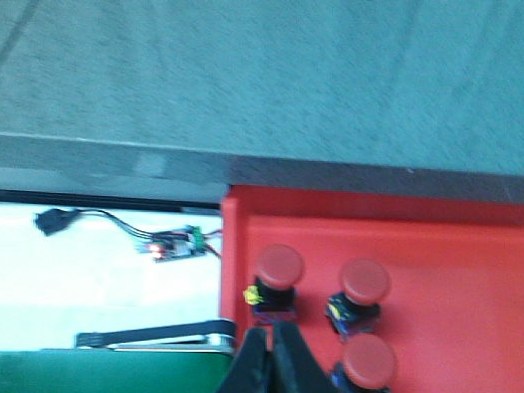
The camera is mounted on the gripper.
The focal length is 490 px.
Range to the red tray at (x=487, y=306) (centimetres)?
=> 45.2 centimetres or so.
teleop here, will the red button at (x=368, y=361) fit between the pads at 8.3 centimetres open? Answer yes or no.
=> yes
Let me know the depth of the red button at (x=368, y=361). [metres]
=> The red button at (x=368, y=361) sits about 0.331 metres away.
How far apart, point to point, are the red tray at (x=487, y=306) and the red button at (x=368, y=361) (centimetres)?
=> Just about 18.0 centimetres.
